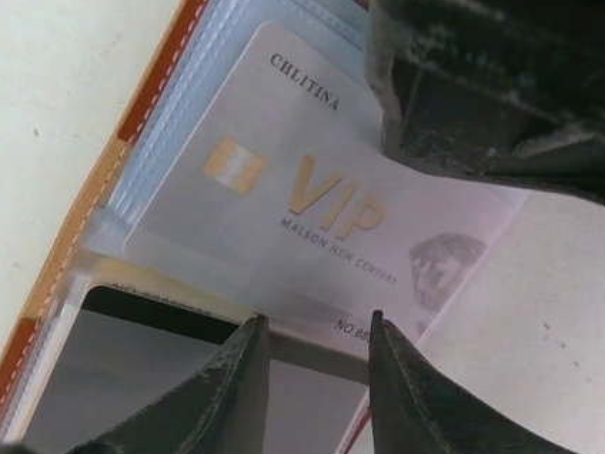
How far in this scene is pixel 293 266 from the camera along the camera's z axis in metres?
0.14

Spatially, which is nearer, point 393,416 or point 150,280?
point 393,416

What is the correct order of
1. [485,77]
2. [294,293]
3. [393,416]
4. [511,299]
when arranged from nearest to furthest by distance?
[485,77], [393,416], [294,293], [511,299]

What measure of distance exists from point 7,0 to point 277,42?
0.159 ft

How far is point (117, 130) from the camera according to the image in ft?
0.41

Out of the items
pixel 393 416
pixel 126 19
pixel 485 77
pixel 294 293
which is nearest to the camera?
pixel 485 77

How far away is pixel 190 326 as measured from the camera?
0.459 ft

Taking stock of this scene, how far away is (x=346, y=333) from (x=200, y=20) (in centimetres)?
8.4

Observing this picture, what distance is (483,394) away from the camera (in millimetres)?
212

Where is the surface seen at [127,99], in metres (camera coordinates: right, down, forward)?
(-0.035, -0.025, 0.125)

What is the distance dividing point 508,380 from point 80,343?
152 millimetres

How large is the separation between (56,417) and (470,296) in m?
0.12

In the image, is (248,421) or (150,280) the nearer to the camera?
(248,421)

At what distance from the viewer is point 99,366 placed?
13.2cm

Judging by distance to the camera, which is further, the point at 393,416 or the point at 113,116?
the point at 113,116

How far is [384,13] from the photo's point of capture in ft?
0.20

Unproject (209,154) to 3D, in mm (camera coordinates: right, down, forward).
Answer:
(-19, -14, 125)

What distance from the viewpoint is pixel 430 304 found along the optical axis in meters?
0.17

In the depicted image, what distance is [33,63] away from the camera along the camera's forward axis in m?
0.12

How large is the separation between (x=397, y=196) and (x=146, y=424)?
85 millimetres

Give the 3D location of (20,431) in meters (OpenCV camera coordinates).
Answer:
(-0.061, 0.044, 0.132)

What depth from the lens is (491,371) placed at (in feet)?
0.69

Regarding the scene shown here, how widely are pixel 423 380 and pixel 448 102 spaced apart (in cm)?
4.5
